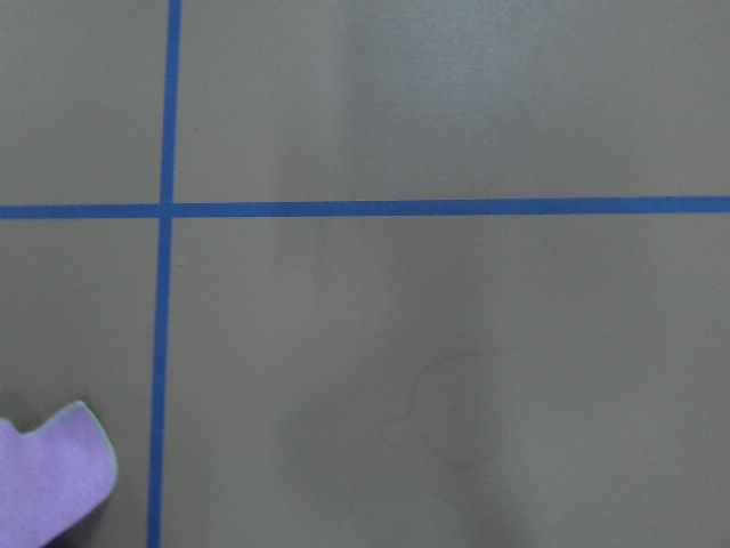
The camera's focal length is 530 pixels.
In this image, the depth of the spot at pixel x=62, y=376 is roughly 14.6 in.
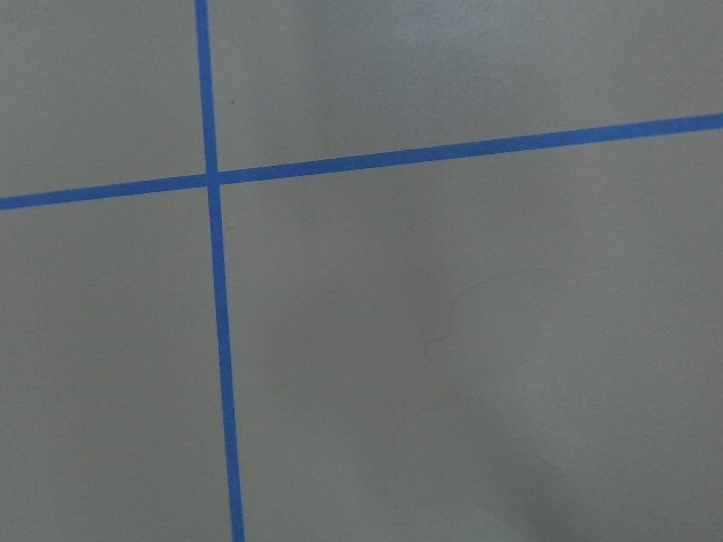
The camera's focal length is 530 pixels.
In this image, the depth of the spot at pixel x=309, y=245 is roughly 15.6 in.
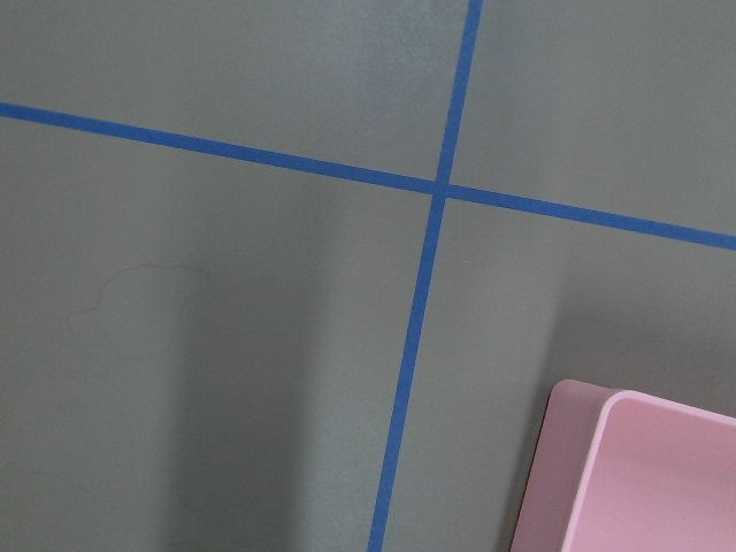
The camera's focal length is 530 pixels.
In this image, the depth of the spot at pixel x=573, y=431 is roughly 12.3 in.
